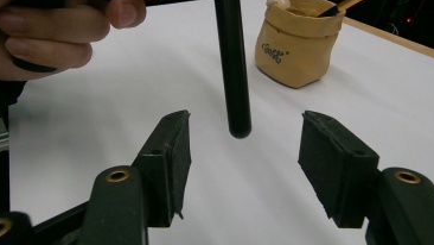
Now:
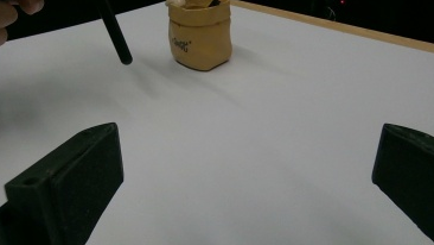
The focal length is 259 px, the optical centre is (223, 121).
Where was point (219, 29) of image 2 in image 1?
[325, 44]
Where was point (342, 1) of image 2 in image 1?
[408, 20]
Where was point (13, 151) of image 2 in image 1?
[80, 150]
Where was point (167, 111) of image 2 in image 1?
[255, 133]
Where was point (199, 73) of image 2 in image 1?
[287, 89]
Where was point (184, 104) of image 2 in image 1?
[274, 127]
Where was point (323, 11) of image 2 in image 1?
[386, 27]
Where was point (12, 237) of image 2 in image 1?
on the gripper
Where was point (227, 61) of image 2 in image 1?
[318, 80]
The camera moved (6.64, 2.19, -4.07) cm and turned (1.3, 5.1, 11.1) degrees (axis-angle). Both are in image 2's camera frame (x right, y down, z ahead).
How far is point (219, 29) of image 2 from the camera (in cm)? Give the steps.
Same point in image 1: (325, 44)
Lens distortion: small
With the camera's turn undone = (325, 44) rotated by (-1.3, -5.1, -11.1) degrees = (283, 37)
Shift in x = 283 − 219 = 64 px
Pixels from centre = 283 − 223 = 60 px
Depth = (focal length × move right − pixels from centre × move ahead) / shift = (259 × 6.64 − 60 × (-4.07)) / 64 = (1719.76 − (-244.2)) / 64 = 1963.96 / 64 = 30.7 cm
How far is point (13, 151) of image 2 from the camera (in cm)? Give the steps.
Same point in image 1: (80, 150)
Lens distortion: small
With the camera's turn undone = (80, 150) rotated by (-1.3, -5.1, -11.1) degrees = (57, 189)
Shift in x = 57 − 13 = 44 px
Pixels from centre = 57 − 223 = -166 px
Depth = (focal length × move right − pixels from centre × move ahead) / shift = (259 × 6.64 − (-166) × (-4.07)) / 44 = (1719.76 − 675.62) / 44 = 1044.14 / 44 = 23.7 cm
